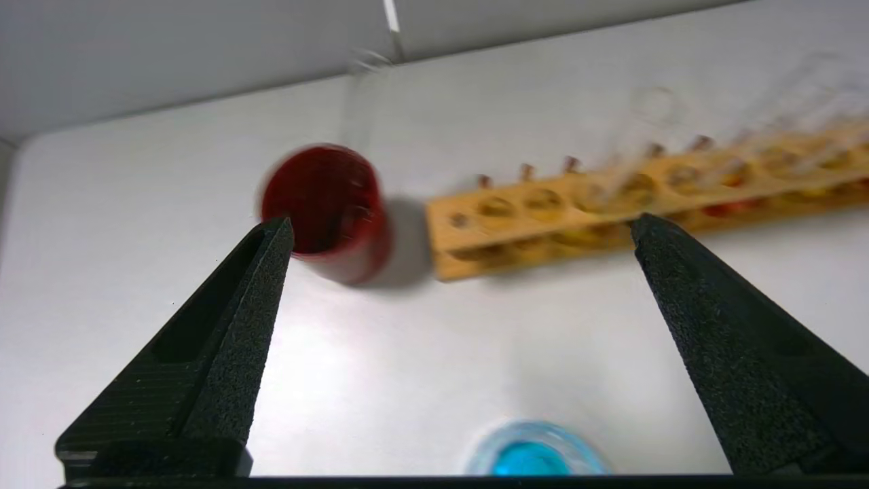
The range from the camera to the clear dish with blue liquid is 305 mm.
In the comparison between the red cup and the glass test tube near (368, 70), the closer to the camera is the red cup.
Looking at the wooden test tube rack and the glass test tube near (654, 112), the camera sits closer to the wooden test tube rack.
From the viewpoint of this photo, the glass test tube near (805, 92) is 372 mm away.
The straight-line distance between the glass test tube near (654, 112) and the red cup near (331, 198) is 287 mm.
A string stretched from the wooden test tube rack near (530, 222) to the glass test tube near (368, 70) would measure 252 mm.
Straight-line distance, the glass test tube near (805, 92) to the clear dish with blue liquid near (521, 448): 382 mm.
